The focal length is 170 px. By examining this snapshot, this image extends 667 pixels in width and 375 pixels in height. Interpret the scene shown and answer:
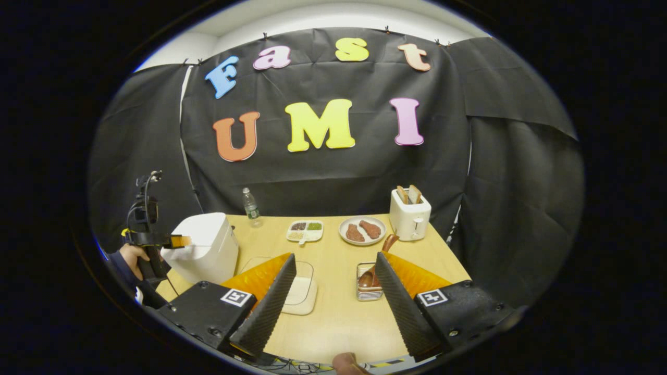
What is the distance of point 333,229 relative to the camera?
0.733m

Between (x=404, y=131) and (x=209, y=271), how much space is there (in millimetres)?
1073

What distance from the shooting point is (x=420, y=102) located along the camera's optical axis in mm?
745

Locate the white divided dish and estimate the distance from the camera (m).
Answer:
(306, 232), 0.708 m

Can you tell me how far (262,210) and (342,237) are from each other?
21.36 inches

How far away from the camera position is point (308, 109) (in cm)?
80.7

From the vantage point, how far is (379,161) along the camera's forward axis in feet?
2.840

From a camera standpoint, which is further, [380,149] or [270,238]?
[380,149]

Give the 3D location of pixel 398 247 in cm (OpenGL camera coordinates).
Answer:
(24.3, -24.7, -57.7)

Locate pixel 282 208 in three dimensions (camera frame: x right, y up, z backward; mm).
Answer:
(-301, -118, -939)

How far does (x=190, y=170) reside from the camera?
788 millimetres

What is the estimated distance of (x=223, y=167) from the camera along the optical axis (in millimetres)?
843

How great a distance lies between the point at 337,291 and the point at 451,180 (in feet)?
3.148

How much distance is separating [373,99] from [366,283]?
93.8cm

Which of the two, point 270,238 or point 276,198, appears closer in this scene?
point 270,238

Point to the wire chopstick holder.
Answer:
(369, 289)

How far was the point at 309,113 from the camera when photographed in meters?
0.814

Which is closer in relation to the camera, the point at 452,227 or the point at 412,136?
the point at 412,136

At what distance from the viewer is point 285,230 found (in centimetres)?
73.9
